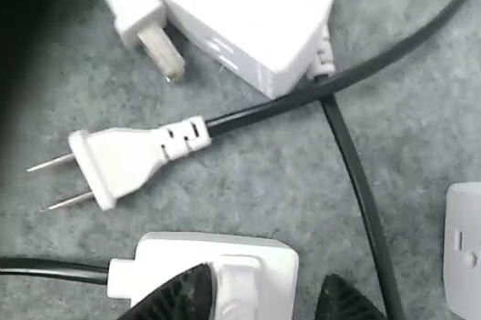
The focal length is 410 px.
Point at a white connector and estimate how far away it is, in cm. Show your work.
Pixel: (117, 159)
Opposite edges: (103, 130), (140, 186)
Apparent span = √((140 − 103)² + (186 − 130)²) = 67 px
True span ≈ 2.0 cm
Distance from the camera = focal length × true span ÷ apparent span = 410 × 2.0 ÷ 67 = 12.2 cm
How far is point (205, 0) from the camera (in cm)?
11.2
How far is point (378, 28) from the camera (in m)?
0.135
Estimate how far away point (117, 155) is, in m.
0.127
